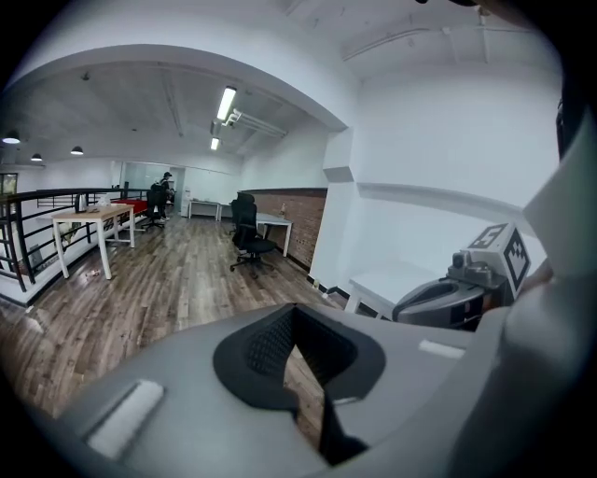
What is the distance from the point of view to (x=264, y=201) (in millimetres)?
4045

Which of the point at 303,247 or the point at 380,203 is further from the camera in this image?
the point at 303,247

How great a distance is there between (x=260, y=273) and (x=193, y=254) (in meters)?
1.28

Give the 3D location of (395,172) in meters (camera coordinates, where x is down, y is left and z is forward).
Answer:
(-0.665, -1.034, 1.214)

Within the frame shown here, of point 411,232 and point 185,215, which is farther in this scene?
point 185,215

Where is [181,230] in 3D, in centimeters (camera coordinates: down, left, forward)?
(-17.1, 313.4, 328.3)

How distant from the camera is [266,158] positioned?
3.91 m

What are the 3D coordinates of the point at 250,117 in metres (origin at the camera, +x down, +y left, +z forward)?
(-2.605, 0.975, 2.468)

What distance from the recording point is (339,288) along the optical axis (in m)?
1.89

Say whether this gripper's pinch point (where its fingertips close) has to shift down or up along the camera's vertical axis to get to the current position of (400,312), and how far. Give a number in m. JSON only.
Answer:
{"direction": "down", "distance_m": 0.023}

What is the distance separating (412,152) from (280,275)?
2.30 m

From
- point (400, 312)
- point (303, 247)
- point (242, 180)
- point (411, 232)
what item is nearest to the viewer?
point (400, 312)

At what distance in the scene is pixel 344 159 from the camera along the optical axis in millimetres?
1510

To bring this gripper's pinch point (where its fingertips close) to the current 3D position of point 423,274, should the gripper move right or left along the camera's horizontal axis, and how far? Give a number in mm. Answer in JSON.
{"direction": "right", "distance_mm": 1008}

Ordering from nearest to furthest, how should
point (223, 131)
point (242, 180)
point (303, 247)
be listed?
1. point (303, 247)
2. point (223, 131)
3. point (242, 180)

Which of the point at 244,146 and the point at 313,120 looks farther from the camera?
the point at 244,146

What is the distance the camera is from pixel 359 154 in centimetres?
151.0

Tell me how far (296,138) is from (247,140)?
2626 millimetres

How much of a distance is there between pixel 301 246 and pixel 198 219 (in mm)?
4697

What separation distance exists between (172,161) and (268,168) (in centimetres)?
427.6

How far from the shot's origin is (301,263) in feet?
8.57

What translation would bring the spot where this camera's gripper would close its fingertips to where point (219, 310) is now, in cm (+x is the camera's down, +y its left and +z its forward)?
(66.0, 73.3, 106.4)

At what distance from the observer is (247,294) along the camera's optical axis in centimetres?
152.1

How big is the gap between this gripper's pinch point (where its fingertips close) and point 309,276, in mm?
2115

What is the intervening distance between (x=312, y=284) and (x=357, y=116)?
97.46 inches

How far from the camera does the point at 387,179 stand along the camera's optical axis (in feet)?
4.21

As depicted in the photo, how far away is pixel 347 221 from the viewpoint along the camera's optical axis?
1658mm
